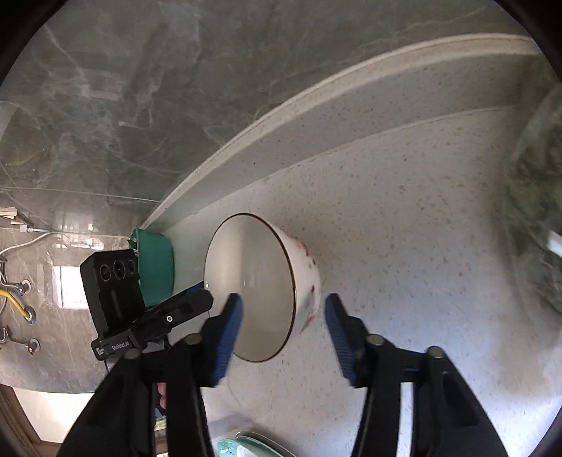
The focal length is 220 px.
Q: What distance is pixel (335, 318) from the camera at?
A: Looks like 9.8 cm.
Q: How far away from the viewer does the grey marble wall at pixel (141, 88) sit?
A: Somewhere near 9.1 cm.
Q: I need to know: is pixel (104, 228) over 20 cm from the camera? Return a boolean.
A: true
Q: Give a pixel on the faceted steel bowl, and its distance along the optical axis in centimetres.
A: This photo doesn't show any faceted steel bowl.
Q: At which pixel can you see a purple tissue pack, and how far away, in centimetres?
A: I don't see a purple tissue pack.
